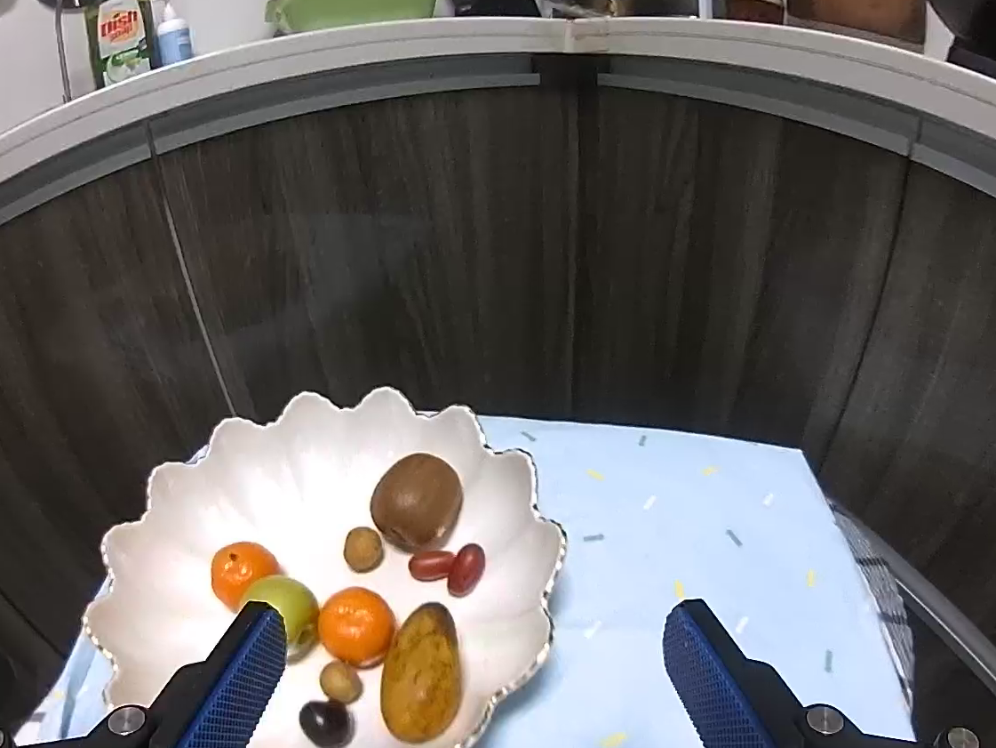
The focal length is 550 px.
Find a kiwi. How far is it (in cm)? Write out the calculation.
Pixel: (418, 494)
Opposite edges: (383, 537), (451, 469)
Size in pixels = √((451 − 383)² + (537 − 469)²) = 96 px
Real size ≈ 6.1 cm
Depth = focal length × real size ÷ size in pixels = 550 × 6.1 ÷ 96 = 34.9 cm
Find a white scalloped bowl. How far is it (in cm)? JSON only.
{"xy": [295, 482], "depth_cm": 39.0}
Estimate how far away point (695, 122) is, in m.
0.396
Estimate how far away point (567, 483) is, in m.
0.408
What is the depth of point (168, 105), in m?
0.325
